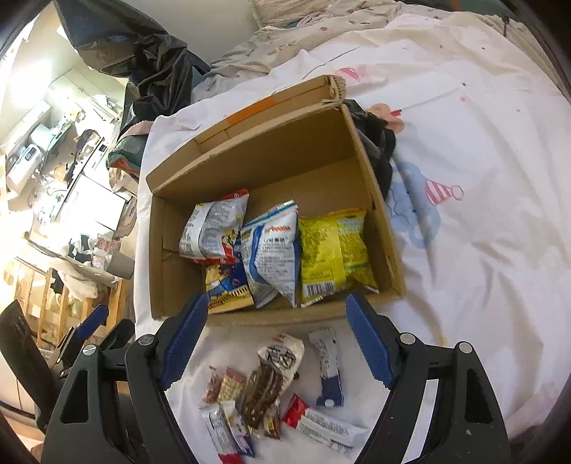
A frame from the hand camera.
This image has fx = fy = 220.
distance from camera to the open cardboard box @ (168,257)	28 centimetres
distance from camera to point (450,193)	19 centimetres
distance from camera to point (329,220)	23 centimetres
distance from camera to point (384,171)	24 centimetres
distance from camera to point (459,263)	17 centimetres
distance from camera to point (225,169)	26 centimetres
